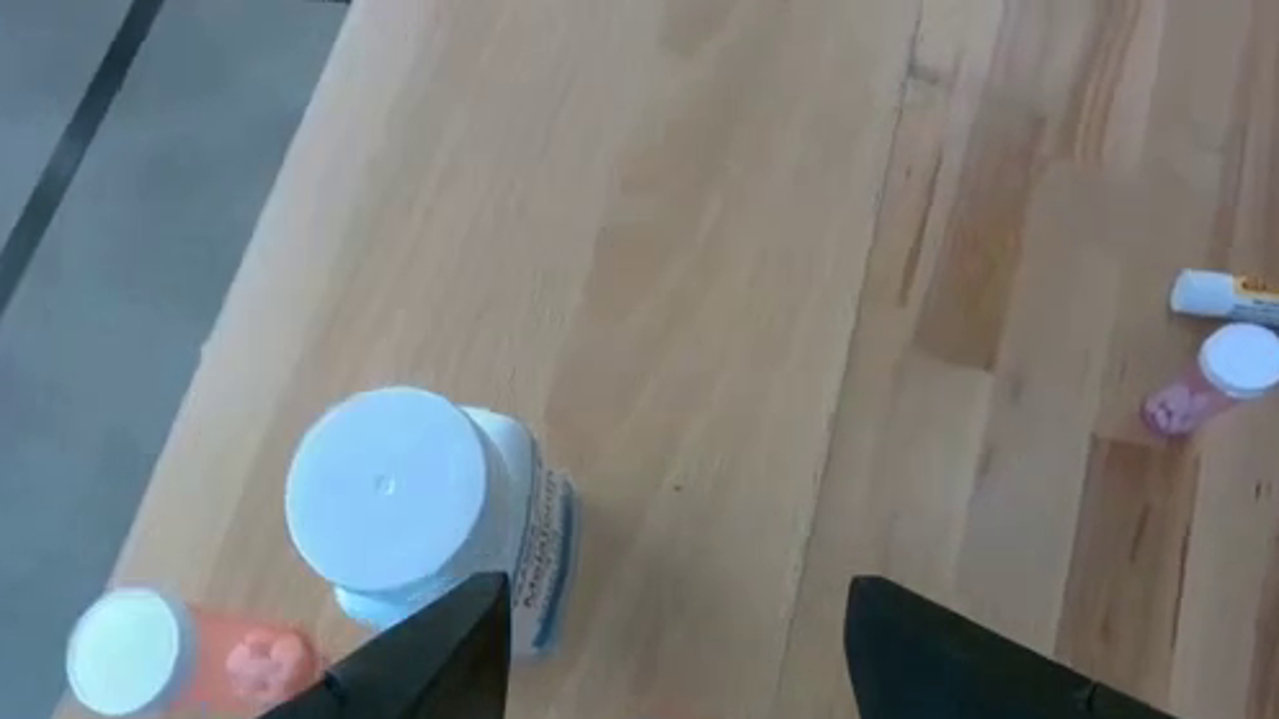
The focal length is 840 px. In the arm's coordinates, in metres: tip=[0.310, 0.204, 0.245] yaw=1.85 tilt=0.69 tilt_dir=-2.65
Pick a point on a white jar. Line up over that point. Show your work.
White jar: pixel (408, 503)
Spot straight below the gripper: (734, 680)
Gap right in the image ≈ -0.053 m
Gap up in the image ≈ 0.026 m
Image right, in the arm's axes = (cos(yaw), sin(yaw)) = (cos(1.85), sin(1.85)) = (-0.276, 0.961)
Image up, in the arm's axes = (-sin(yaw), cos(yaw)) = (-0.961, -0.276)
Move = gap right · image right + gap up · image up = -0.053 · (-0.276, 0.961) + 0.026 · (-0.961, -0.276) = (-0.010, -0.058) m
New position = tip + move = (0.310, 0.204) + (-0.010, -0.058) = (0.300, 0.146) m
Length of the move = √((-0.010)² + (-0.058)²) = 0.059 m
Lined up already (within 0.02 m)? 0.059 ≥ 0.02, so no
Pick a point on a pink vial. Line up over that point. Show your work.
Pink vial: pixel (176, 655)
Spot straight below the gripper: (734, 680)
Gap right in the image ≈ -0.111 m
Gap up in the image ≈ 0.002 m
Image right, in the arm's axes = (cos(yaw), sin(yaw)) = (cos(1.85), sin(1.85)) = (-0.276, 0.961)
Image up, in the arm's axes = (-sin(yaw), cos(yaw)) = (-0.961, -0.276)
Move = gap right · image right + gap up · image up = -0.111 · (-0.276, 0.961) + 0.002 · (-0.961, -0.276) = (0.029, -0.107) m
New position = tip + move = (0.310, 0.204) + (0.029, -0.107) = (0.339, 0.097) m
Length of the move = √(0.029² + (-0.107)²) = 0.111 m
Lined up already (within 0.02 m)? 0.111 ≥ 0.02, so no
